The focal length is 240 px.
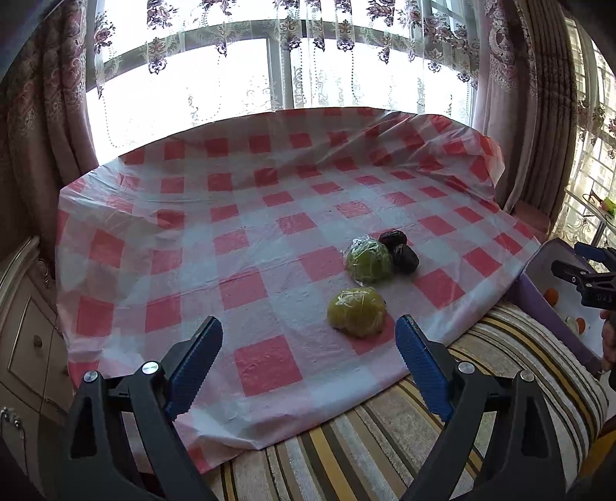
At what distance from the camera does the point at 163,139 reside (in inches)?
18.52

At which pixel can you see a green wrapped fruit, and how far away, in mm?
[368, 260], 277 mm

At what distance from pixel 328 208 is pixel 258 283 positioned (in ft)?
0.698

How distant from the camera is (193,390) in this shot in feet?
0.239

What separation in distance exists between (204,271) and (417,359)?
306 millimetres

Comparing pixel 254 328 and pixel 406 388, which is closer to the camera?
pixel 406 388

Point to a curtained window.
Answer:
(270, 73)

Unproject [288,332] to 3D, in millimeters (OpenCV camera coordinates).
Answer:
(-22, 80, 240)

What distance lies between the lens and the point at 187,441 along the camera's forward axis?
4.94 inches

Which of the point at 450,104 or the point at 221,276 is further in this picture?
the point at 450,104

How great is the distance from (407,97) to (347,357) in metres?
0.972

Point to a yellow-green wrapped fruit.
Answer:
(356,310)

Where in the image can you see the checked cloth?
[270, 216]

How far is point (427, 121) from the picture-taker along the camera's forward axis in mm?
531

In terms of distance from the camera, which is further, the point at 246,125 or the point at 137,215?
the point at 246,125

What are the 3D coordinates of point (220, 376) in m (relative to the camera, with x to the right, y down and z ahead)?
(-0.088, 0.118, 0.199)

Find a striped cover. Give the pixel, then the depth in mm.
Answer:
(384, 435), 136 mm

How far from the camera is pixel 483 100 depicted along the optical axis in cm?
76.7

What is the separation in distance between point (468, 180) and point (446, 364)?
577 mm

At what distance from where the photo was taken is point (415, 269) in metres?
0.289

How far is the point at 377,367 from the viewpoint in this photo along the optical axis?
0.658ft

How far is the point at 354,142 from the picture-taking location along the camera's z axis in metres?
0.622
